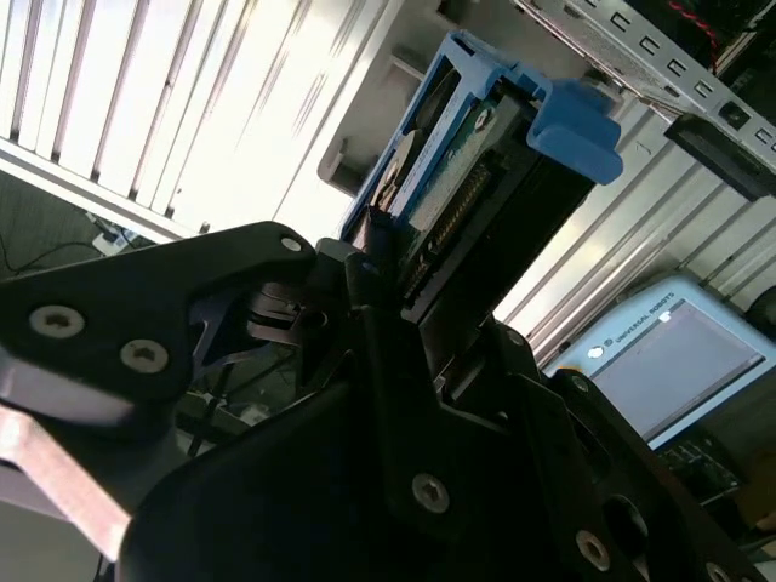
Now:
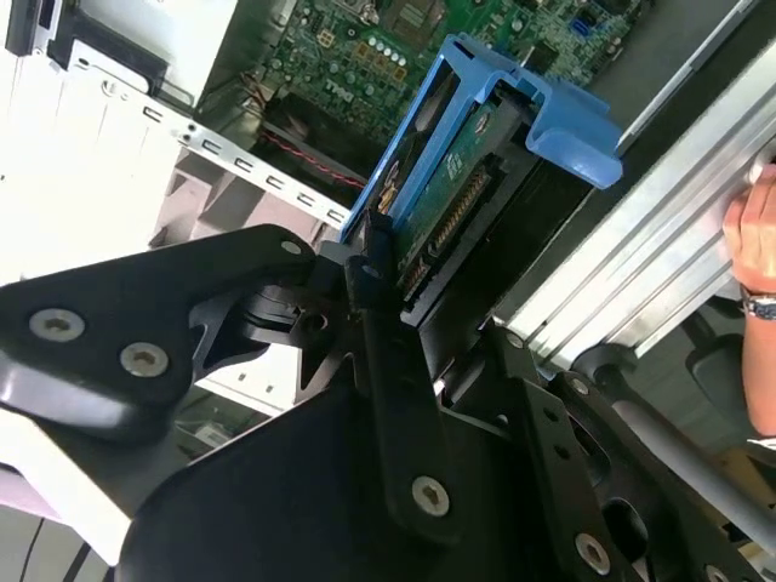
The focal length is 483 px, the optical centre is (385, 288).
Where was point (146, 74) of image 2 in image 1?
out of view
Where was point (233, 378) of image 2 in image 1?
hidden
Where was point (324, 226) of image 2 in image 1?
hidden
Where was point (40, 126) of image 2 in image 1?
[225, 18]
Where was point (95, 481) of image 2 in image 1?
on the gripper
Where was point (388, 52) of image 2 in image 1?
out of view
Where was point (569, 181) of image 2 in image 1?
on the gripper
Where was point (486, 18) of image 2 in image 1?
out of view
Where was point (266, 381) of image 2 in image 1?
hidden
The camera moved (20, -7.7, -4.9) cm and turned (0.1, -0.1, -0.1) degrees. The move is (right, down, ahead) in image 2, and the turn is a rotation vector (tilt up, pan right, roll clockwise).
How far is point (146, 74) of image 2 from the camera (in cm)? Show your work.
Match in image 1: out of view, so can't triangulate
Estimated depth ≈ 28.0 cm
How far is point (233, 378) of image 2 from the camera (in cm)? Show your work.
Match in image 1: hidden, so can't triangulate
Estimated depth ≈ 64.3 cm
